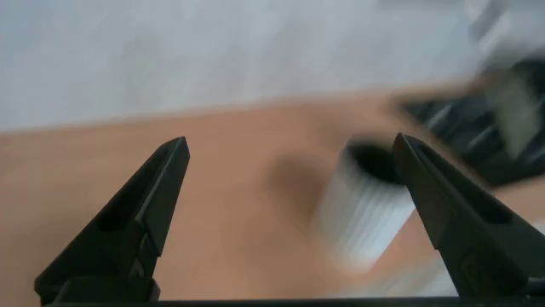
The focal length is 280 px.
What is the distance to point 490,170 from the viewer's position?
0.730 metres

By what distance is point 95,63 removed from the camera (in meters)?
0.616

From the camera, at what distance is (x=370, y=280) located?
19.60 inches

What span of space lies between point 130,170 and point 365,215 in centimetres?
50.2

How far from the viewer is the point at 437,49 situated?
97.4 cm

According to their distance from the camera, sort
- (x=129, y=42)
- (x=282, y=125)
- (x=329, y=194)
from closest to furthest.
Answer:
1. (x=329, y=194)
2. (x=129, y=42)
3. (x=282, y=125)

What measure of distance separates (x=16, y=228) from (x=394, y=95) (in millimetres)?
1109

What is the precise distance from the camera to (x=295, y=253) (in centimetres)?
51.7

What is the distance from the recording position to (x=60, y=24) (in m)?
0.542

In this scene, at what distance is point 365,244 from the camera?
0.426 metres

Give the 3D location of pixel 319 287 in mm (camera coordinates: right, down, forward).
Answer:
(86, 232, 477)

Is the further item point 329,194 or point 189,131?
point 189,131

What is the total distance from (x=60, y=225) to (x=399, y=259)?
648 mm

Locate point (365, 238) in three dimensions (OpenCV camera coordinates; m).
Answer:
(0.144, 0.127, 0.415)

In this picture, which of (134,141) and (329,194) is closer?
(329,194)

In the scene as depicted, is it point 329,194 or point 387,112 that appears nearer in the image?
point 329,194

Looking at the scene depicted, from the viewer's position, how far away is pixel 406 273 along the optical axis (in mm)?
519

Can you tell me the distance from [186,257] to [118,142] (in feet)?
1.165

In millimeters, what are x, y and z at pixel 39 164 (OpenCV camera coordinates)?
(-505, 21, 593)

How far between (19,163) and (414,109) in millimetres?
1116

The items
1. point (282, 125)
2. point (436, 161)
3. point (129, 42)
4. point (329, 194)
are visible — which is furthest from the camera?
point (282, 125)

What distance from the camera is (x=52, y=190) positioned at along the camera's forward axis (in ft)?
1.803

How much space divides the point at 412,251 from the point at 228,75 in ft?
2.017
